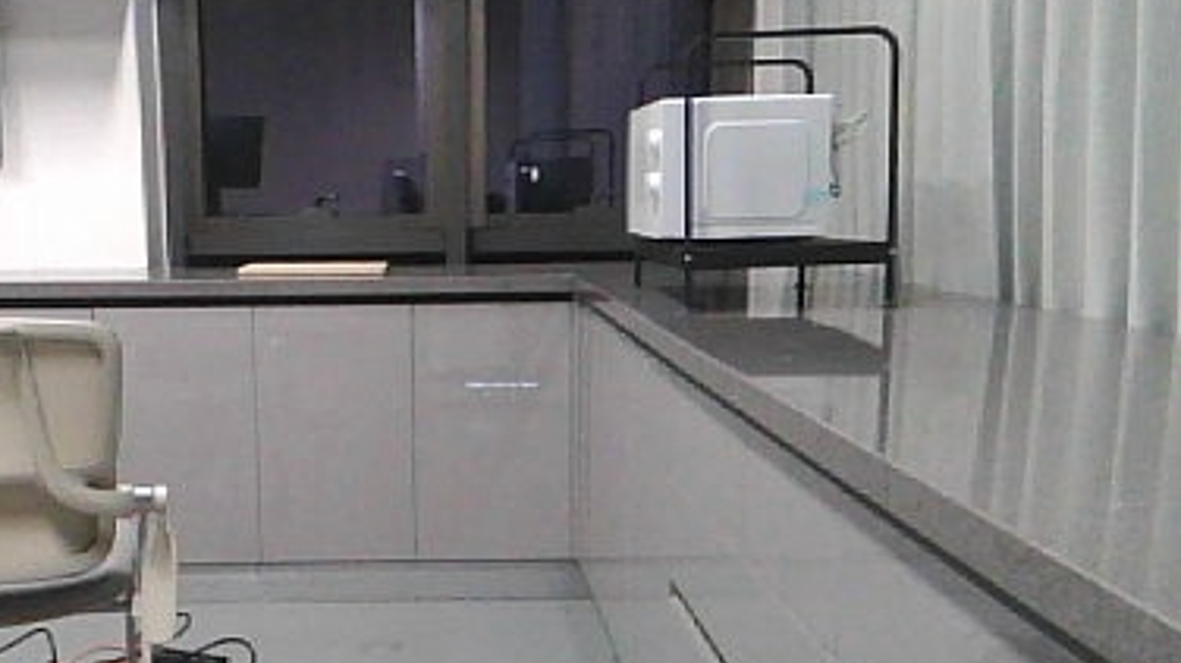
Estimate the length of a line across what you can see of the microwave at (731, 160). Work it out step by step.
Actual size ≈ 23.9 cm
Edges: (731, 95), (731, 237)
Apparent size = 237 - 95 = 142 px
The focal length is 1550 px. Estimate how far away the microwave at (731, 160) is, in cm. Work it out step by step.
Distance = focal length · actual size / apparent size = 1550 · 23.9 / 142 = 260.9 cm
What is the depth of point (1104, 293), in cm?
237.7
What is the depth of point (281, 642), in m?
3.699
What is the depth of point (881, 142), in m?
3.431
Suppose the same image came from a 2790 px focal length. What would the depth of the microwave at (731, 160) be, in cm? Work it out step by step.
Distance = focal length · actual size / apparent size = 2790 · 23.9 / 142 = 469.6 cm
